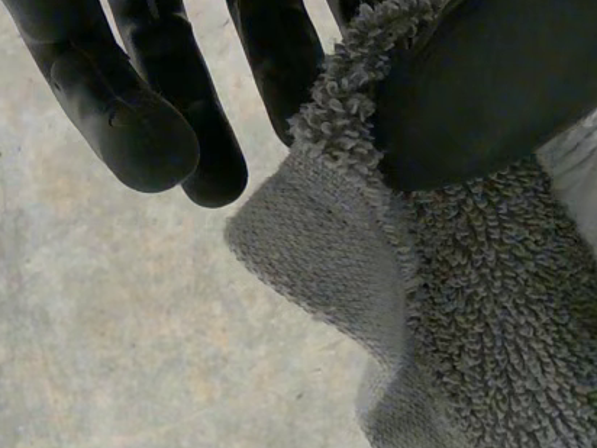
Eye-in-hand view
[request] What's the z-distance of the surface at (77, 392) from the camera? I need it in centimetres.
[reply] Approximately 64 cm.
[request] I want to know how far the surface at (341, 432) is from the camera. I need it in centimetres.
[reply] 68 cm, roughly.
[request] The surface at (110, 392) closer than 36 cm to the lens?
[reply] Nope.
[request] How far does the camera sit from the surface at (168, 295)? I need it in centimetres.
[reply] Looks like 65 cm.
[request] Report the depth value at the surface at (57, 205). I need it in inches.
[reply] Close to 25 in.
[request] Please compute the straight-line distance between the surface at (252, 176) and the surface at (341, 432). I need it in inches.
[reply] It's about 13 in.
